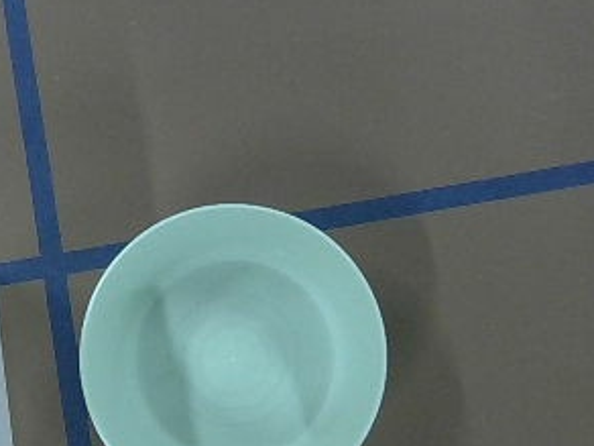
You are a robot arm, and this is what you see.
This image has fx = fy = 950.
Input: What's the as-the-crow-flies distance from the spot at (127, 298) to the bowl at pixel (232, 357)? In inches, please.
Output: Roughly 2.1 inches.
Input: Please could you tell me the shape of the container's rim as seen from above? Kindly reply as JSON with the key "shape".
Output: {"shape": "round"}
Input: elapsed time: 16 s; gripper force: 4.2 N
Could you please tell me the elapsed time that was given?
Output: 16 s
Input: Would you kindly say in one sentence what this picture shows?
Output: The picture shows an empty mint-green bowl-like container from above, resting on a grey-brown surface marked with crossing blue lines.
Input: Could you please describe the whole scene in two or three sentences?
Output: A pale green, round bowl-like container sits on a dull grey-brown surface, seen from above and cut off by the bottom of the picture. Two strips of blue tape cross on the left side, and one of them runs behind the container towards the right. Soft shadows fall on the surface and inside the container.
